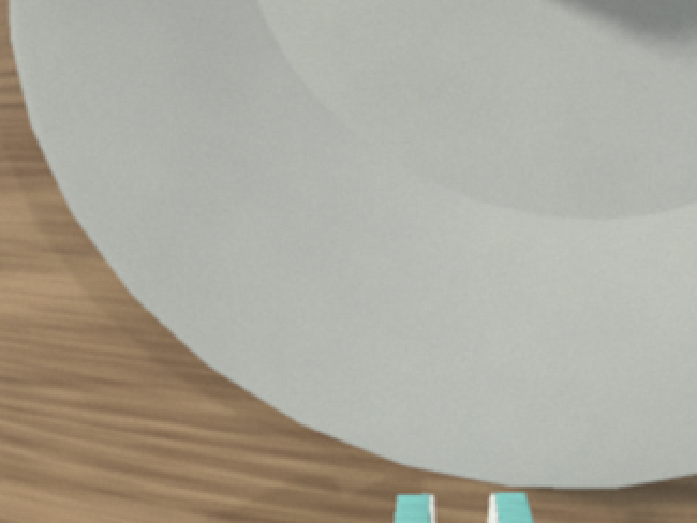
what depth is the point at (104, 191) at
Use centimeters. about 12.4 cm
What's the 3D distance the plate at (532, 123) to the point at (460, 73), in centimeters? about 1.7 cm
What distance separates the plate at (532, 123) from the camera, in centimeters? about 12.2 cm
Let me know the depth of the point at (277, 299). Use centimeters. about 12.3 cm
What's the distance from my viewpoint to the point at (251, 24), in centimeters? about 12.8 cm
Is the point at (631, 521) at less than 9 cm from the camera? no
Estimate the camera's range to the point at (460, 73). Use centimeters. about 12.4 cm
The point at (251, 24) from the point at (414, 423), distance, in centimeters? about 8.4 cm
